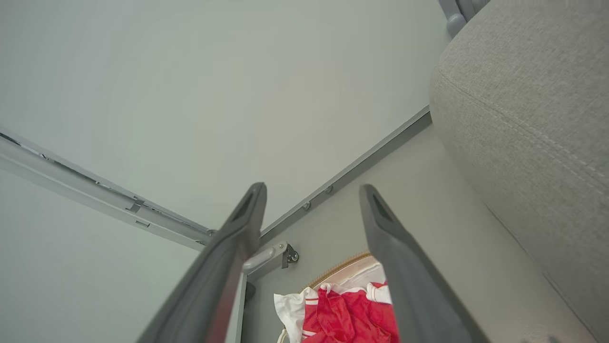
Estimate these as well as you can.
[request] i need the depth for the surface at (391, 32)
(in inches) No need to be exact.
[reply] 21
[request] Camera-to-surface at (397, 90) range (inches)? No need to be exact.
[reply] 24
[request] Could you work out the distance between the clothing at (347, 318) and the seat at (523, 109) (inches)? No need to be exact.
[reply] 17
